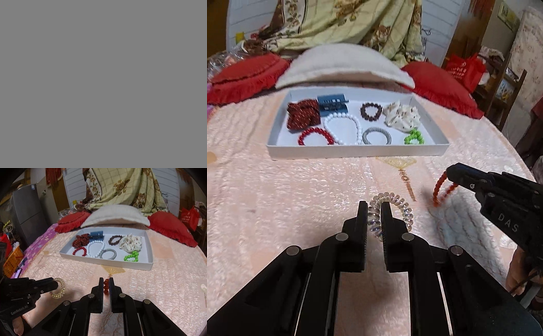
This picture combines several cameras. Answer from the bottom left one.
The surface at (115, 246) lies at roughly 12 in from the camera.
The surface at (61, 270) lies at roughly 10 in from the camera.
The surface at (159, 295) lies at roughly 6 in from the camera.
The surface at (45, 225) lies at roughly 47 in from the camera.
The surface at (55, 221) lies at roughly 54 in from the camera.
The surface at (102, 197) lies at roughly 30 in from the camera.
